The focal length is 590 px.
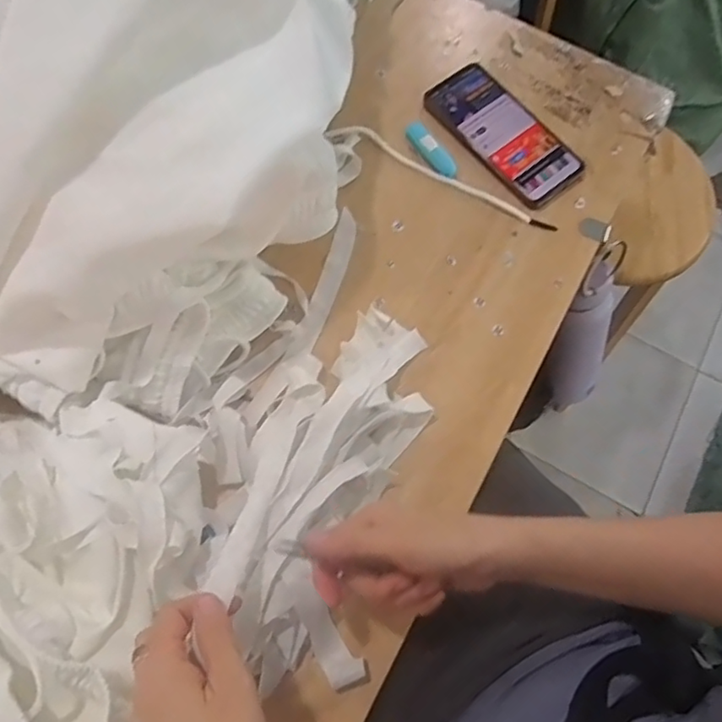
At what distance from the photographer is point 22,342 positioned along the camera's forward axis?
0.394 metres

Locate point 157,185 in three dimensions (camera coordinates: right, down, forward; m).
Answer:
(-0.122, -0.104, 0.354)

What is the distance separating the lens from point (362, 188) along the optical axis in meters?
0.566

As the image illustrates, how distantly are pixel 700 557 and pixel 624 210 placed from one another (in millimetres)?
596

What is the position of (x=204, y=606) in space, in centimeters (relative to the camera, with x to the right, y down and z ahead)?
(-9.0, 14.2, 32.9)

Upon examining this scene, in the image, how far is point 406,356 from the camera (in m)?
0.509

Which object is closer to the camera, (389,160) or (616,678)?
(616,678)

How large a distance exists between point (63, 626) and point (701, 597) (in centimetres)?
41.1

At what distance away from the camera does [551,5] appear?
1.275 m

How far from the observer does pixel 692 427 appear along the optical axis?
133.4 centimetres

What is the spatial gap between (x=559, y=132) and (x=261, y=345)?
380 mm

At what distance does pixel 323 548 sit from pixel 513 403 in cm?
23.0

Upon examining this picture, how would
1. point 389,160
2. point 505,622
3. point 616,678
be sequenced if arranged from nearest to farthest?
point 616,678 < point 505,622 < point 389,160

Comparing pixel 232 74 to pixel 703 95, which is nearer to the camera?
pixel 232 74

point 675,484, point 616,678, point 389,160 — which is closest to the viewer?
point 616,678

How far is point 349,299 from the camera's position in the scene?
531 mm

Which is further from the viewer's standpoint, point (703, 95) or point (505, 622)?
point (703, 95)

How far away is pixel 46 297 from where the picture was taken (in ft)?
1.220

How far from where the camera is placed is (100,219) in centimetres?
34.9

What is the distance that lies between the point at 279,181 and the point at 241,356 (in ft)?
0.485

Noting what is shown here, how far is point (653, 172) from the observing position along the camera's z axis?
2.755 feet

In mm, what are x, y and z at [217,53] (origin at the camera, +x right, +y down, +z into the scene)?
(-89, -189, 370)

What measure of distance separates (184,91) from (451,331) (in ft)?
0.953
